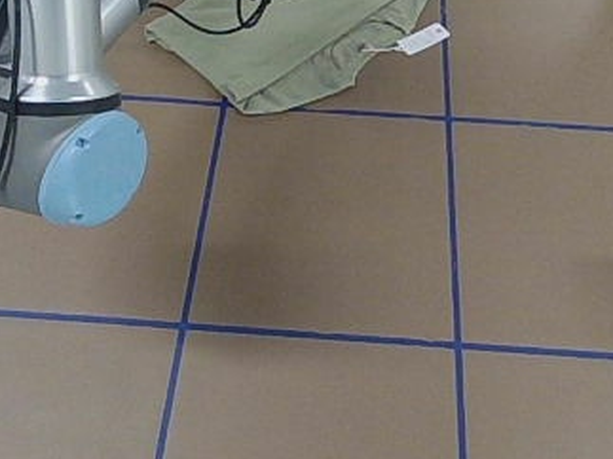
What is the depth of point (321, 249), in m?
1.09
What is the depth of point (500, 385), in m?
0.98
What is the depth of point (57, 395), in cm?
96.7
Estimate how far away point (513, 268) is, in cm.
107.6
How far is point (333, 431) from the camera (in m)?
0.94
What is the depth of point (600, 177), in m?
1.17
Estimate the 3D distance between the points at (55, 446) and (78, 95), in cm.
54.1
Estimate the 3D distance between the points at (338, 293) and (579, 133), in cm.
51.6
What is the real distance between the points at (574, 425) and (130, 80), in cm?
90.9
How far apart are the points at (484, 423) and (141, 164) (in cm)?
58.9
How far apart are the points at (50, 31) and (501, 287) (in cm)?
74.3
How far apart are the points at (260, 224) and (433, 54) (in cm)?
47.3
